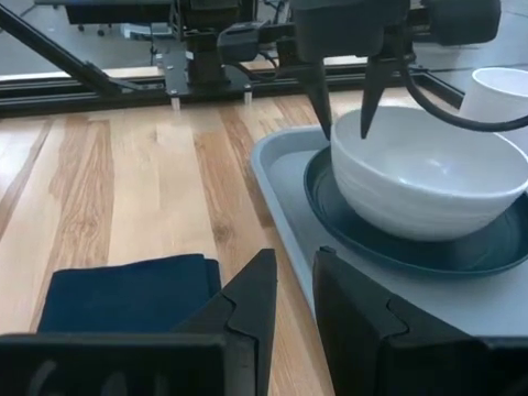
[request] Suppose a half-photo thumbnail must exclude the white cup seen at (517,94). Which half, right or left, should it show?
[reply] left
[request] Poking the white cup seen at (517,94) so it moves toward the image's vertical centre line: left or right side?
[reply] right
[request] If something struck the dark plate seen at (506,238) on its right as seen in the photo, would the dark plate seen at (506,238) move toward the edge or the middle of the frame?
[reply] the middle
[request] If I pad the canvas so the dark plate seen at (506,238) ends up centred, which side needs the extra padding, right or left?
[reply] right
